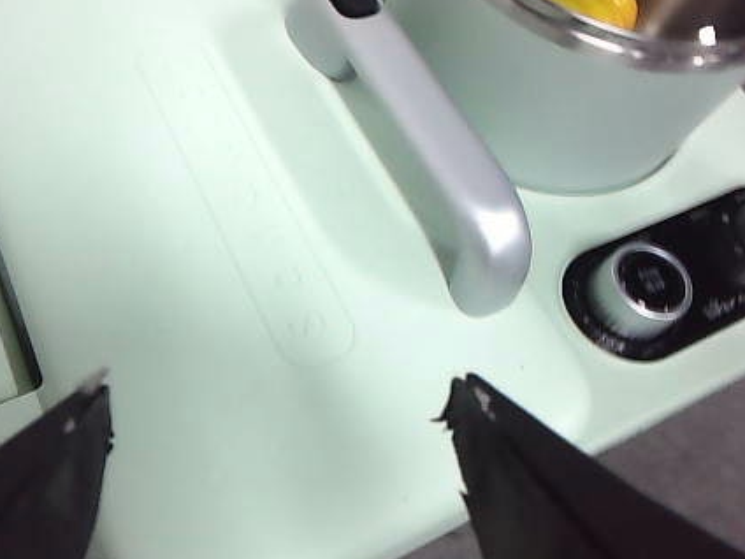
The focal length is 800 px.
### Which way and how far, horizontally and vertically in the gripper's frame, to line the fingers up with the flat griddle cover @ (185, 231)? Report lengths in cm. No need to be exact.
left by 4; down by 3

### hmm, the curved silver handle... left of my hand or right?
right

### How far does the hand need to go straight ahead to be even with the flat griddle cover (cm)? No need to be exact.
15

